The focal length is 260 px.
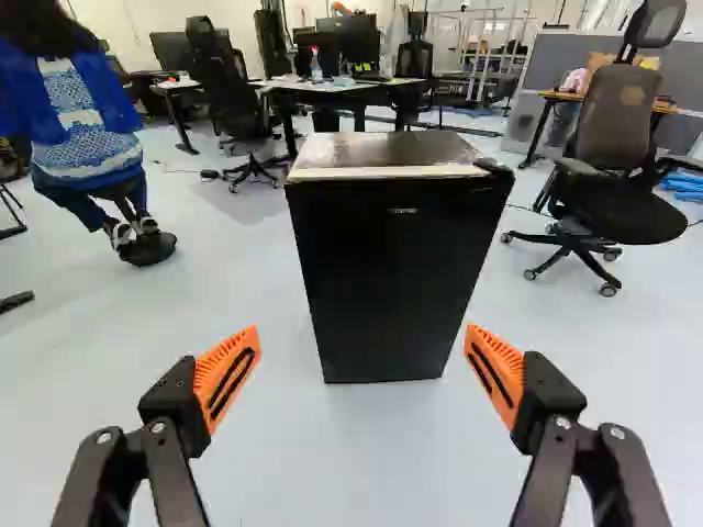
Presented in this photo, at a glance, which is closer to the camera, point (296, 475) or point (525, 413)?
point (525, 413)

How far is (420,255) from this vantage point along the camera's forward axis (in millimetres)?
631

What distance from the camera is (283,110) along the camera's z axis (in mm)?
2820

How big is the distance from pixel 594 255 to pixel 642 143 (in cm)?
65.1

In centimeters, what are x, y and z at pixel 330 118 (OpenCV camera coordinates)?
(-42.0, -203.8, 340.8)

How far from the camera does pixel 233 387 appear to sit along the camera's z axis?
0.149 metres

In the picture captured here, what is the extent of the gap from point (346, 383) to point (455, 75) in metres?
5.750

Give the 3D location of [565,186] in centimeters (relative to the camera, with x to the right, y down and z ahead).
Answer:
(98.9, -43.1, 126.8)

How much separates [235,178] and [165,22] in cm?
381.6

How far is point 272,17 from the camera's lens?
367.3 cm

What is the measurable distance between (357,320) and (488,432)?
0.596 m

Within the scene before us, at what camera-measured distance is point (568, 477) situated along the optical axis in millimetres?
87

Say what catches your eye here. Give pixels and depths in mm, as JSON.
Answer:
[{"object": "fridge", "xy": [395, 275], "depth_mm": 666}]

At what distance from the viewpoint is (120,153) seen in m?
1.064

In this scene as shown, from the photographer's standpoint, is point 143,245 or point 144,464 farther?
point 143,245

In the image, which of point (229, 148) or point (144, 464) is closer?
point (144, 464)

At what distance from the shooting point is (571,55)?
240.6cm

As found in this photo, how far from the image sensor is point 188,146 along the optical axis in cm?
360.4
